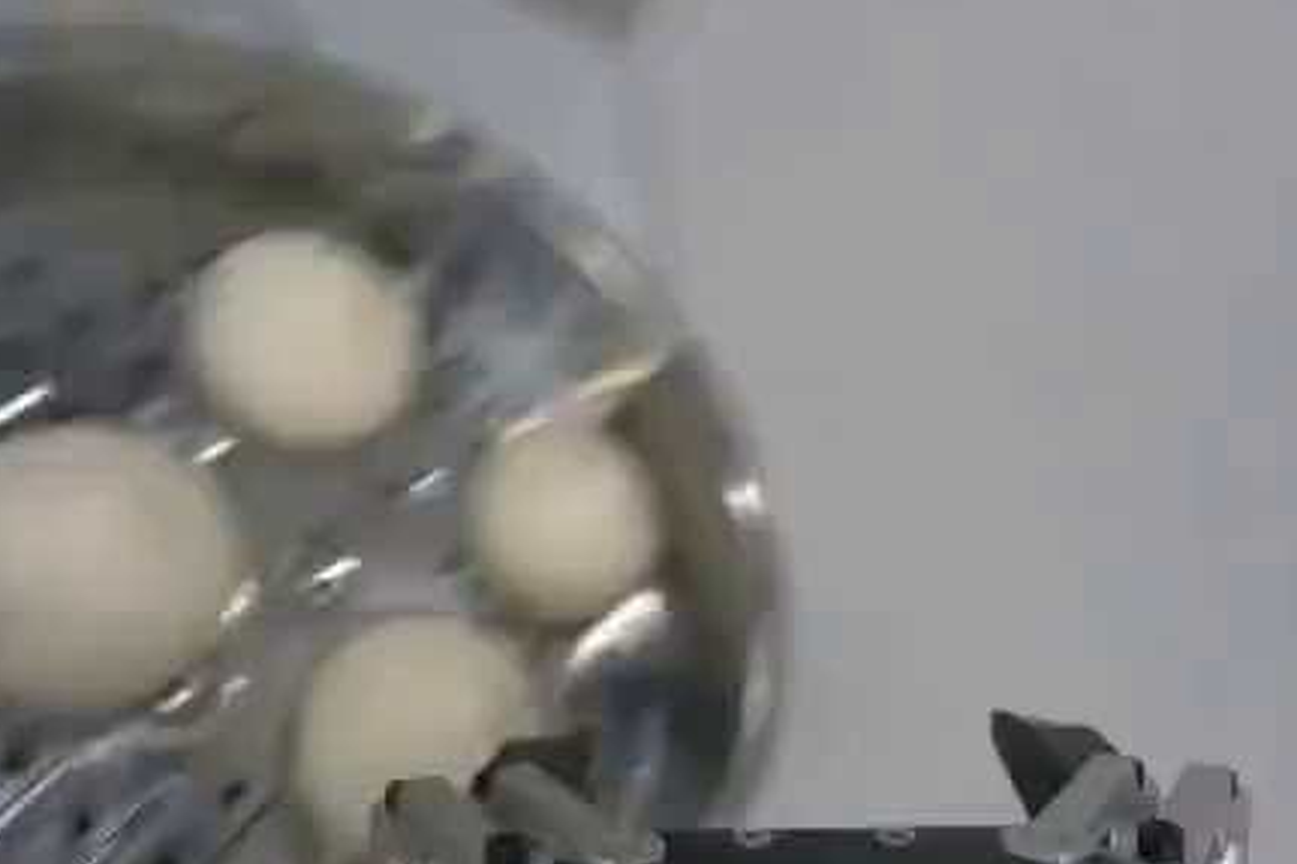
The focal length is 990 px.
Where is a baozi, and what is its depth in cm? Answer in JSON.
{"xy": [70, 564], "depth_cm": 23.5}
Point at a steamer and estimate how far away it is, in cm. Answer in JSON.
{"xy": [687, 480], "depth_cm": 37.4}
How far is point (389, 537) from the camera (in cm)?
34.2
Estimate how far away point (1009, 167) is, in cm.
52.5
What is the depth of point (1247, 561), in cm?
40.7
